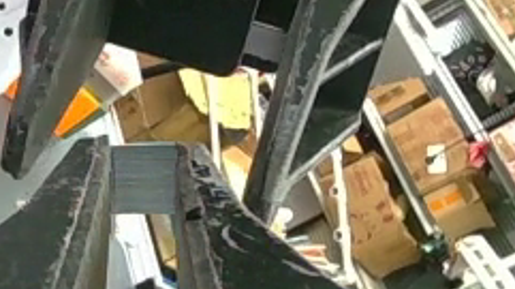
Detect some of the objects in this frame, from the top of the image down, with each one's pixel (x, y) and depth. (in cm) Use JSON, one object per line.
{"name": "cardboard box", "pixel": [430, 140], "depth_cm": 407.0}
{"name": "cardboard box", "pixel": [458, 208], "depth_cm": 391.3}
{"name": "cardboard box", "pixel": [381, 240], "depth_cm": 387.2}

